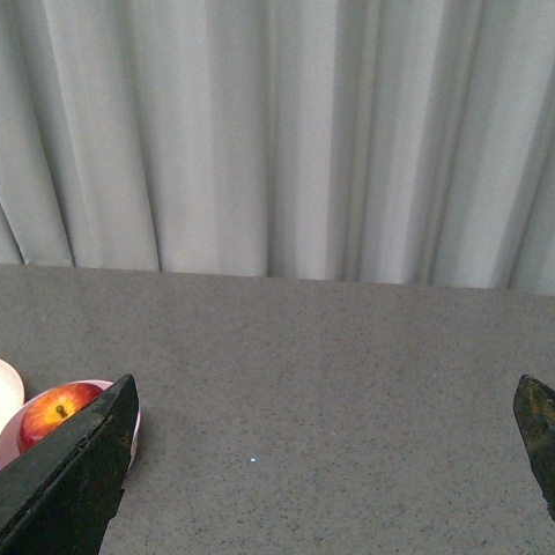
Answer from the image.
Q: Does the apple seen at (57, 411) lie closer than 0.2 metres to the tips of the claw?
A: No
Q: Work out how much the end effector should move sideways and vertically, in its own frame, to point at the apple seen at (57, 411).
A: 0.196 metres left, 0.216 metres down
